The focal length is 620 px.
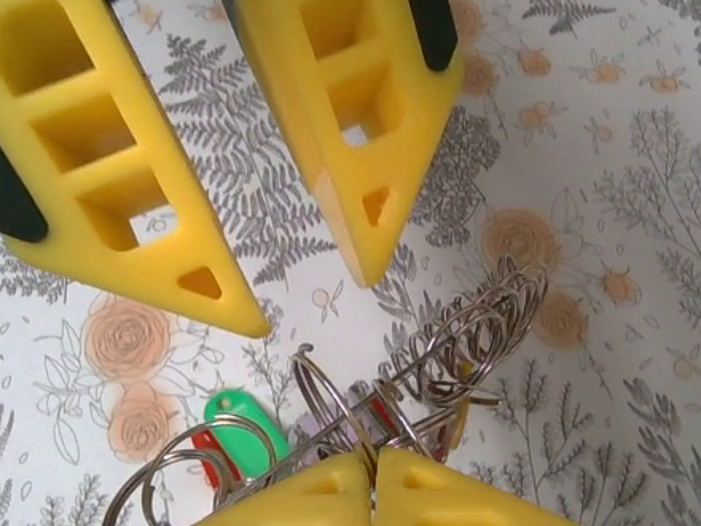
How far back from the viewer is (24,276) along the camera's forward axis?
295 mm

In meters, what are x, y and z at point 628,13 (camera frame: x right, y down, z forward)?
(0.172, -0.155, 0.375)

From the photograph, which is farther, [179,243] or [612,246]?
[612,246]

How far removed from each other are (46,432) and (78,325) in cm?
4.8

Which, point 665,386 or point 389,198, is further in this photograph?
point 665,386

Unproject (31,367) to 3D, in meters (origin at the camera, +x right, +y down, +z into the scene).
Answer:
(-0.143, 0.047, 0.281)

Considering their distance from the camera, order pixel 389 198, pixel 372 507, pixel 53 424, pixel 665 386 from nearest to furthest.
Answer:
pixel 372 507, pixel 389 198, pixel 53 424, pixel 665 386

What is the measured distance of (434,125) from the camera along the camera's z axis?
95 mm

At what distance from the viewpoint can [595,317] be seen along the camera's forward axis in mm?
305

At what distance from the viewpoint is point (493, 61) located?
1.167 feet

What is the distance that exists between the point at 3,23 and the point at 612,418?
28.8 centimetres

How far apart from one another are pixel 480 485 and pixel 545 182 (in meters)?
0.276

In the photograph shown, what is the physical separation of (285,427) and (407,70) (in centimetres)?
21.6

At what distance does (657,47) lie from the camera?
0.367m

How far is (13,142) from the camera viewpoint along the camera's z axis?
0.261 ft

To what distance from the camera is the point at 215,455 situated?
0.260 m

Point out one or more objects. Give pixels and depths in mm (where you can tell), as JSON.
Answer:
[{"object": "keyring", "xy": [483, 325]}, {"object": "green-tagged key", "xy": [238, 421], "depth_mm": 272}]

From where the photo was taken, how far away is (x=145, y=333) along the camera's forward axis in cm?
28.9
